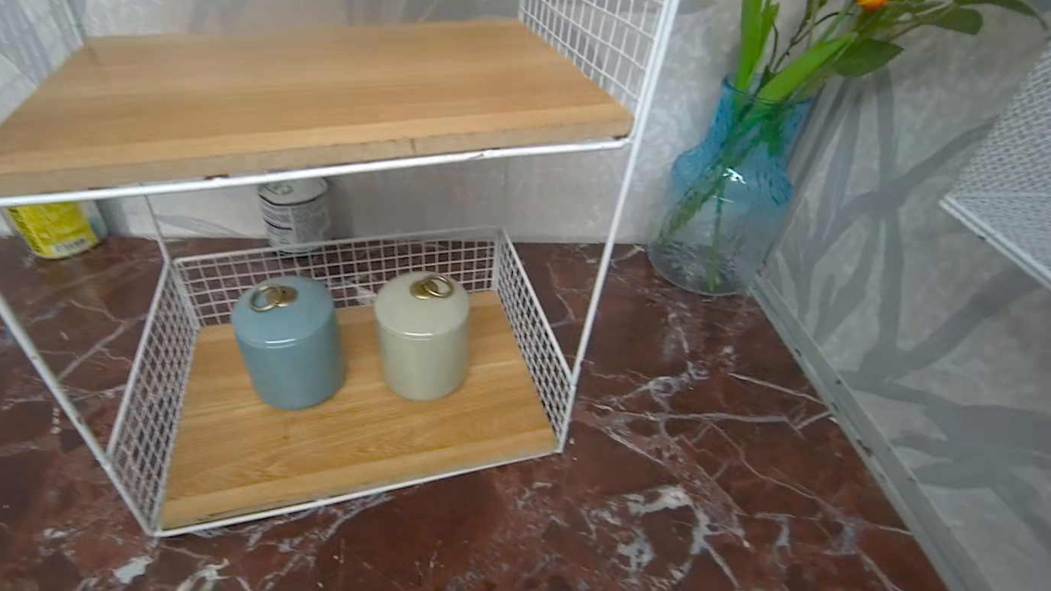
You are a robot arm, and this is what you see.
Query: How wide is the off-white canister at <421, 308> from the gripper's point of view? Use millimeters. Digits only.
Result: 68
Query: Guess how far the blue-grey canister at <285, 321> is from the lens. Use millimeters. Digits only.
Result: 372
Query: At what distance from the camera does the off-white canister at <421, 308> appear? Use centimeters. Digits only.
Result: 38.7
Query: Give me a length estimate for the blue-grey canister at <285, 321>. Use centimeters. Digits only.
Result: 9.8
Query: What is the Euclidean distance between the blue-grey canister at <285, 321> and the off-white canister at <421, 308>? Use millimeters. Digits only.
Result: 99
